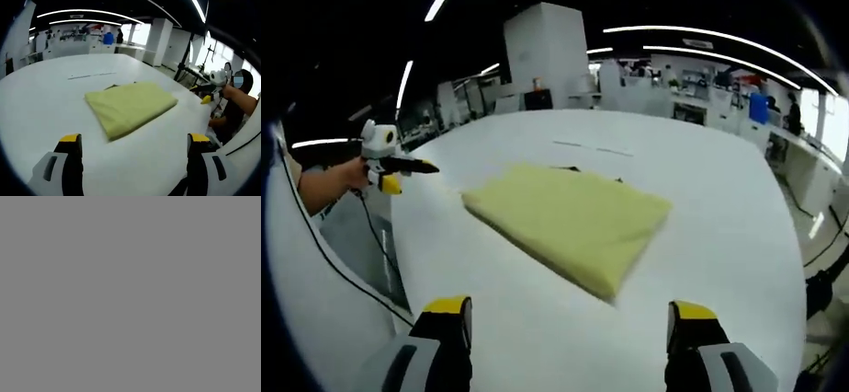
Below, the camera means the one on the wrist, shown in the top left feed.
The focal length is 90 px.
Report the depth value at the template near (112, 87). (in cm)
39.3

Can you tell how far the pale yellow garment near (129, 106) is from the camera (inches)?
12.0

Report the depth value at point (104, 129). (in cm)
22.6

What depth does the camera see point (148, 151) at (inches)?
7.7

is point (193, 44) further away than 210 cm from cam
yes

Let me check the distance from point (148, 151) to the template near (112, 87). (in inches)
11.7

